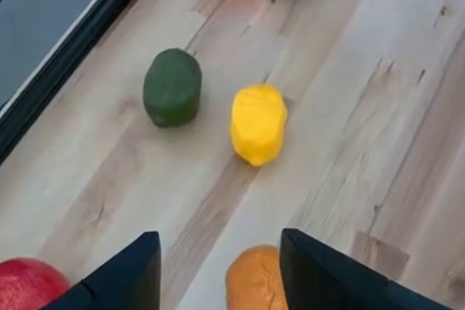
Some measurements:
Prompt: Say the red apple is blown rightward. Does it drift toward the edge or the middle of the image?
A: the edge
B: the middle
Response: B

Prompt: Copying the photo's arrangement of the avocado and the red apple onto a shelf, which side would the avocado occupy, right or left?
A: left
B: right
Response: B

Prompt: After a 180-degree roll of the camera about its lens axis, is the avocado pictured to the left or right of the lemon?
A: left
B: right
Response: B

